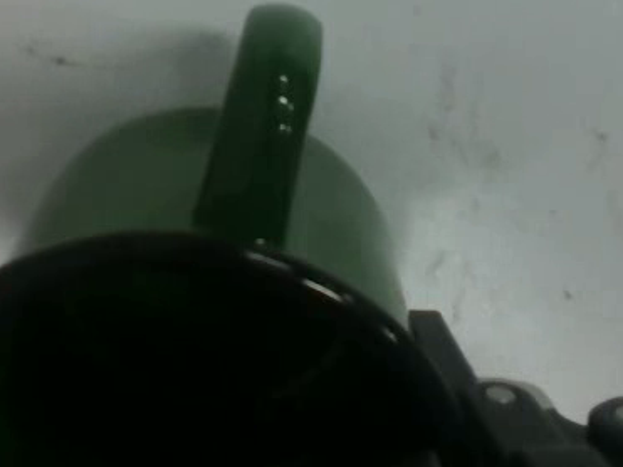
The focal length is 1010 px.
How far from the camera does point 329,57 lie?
8.67 inches

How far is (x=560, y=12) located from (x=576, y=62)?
0.012 metres

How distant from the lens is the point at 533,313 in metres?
0.247

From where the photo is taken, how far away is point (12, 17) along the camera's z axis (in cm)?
21.6

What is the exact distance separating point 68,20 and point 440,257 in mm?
101

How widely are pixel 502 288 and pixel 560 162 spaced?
0.033 m

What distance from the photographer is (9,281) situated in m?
0.123

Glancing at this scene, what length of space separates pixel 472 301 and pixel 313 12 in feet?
0.261

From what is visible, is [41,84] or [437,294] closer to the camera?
[41,84]

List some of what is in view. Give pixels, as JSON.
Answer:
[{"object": "green mug", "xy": [195, 185]}]

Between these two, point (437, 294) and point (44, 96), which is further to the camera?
point (437, 294)

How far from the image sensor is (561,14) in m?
0.216

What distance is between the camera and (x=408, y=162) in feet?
0.757

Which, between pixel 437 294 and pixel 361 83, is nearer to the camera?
pixel 361 83

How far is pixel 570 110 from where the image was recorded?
0.740ft

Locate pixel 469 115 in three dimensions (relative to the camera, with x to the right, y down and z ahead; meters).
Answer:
(0.034, -0.026, 0.226)

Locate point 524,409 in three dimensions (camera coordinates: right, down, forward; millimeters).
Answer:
(28, 23, 141)

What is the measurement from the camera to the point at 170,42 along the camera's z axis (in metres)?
0.218
